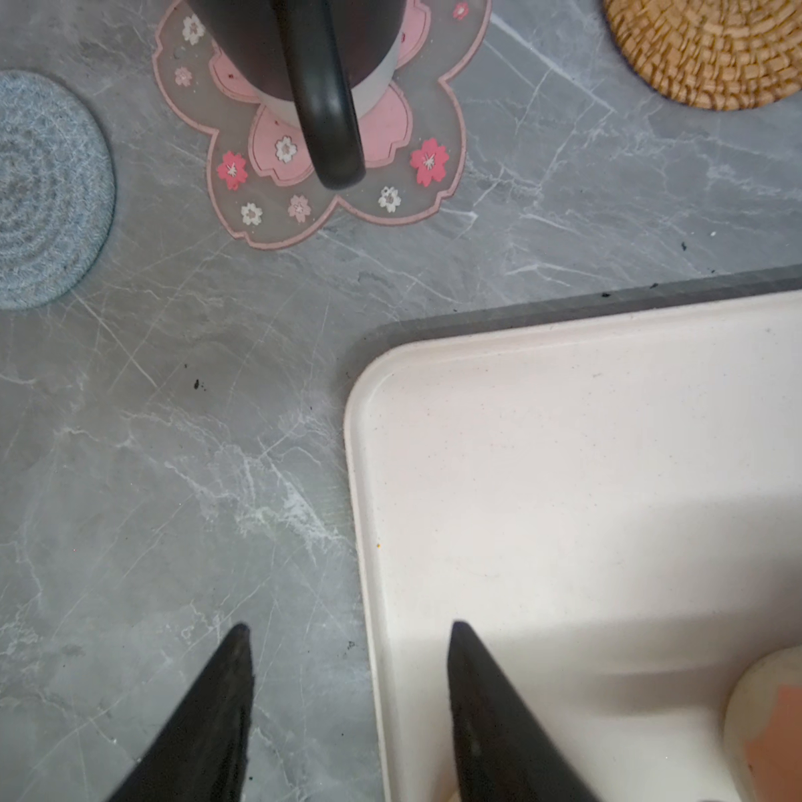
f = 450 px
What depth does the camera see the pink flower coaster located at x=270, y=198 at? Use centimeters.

21.0 centimetres

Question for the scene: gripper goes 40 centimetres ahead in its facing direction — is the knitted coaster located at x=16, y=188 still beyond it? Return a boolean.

false

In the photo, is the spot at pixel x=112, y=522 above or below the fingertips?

above

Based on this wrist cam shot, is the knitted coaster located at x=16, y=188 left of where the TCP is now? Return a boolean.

true

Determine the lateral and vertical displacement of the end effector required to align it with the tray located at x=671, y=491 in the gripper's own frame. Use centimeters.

right by 14.2 centimetres, then down by 3.6 centimetres

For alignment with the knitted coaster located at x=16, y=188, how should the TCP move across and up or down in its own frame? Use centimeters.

left by 16.1 centimetres, then up by 7.3 centimetres

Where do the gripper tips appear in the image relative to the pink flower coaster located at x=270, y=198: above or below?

below

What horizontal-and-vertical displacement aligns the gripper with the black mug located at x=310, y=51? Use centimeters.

left by 0.8 centimetres, then up by 10.9 centimetres

